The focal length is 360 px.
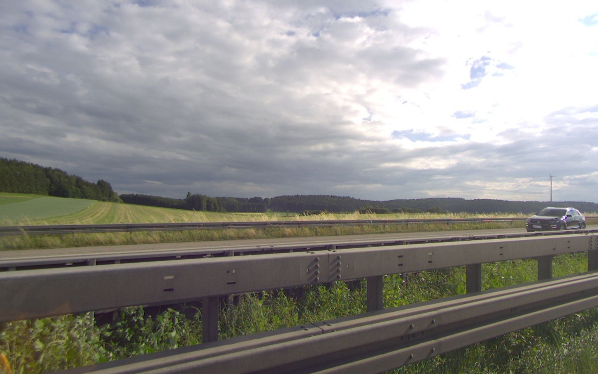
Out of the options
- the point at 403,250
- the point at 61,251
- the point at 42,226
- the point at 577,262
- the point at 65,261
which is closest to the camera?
the point at 403,250

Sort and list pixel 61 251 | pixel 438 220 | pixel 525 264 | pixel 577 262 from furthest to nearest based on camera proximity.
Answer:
pixel 438 220
pixel 61 251
pixel 577 262
pixel 525 264

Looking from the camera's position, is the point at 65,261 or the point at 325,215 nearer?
the point at 65,261

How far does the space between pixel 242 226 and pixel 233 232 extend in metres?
0.84

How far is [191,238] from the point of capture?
15.0 m

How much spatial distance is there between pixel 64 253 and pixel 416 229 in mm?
17777

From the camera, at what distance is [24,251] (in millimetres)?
10540

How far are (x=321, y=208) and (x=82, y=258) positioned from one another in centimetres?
1342

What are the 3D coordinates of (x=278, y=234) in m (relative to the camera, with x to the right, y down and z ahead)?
(-1.01, 2.20, 17.27)

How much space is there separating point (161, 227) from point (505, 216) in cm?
2602

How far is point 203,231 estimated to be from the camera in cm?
1558

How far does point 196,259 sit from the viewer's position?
9980 millimetres

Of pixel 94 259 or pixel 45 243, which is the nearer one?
pixel 94 259

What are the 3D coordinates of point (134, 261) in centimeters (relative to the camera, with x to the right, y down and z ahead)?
(-427, 186, 919)

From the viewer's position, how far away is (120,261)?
933 cm

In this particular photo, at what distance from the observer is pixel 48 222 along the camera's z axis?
41.6 ft

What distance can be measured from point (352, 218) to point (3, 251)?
1548cm

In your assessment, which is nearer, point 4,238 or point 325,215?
point 4,238

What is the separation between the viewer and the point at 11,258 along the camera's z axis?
9239 mm

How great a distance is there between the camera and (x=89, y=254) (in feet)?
33.1

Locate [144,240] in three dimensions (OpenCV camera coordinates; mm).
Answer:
(-6062, 2022, 13907)

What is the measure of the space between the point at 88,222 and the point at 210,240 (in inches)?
179

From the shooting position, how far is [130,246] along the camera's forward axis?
39.7 feet
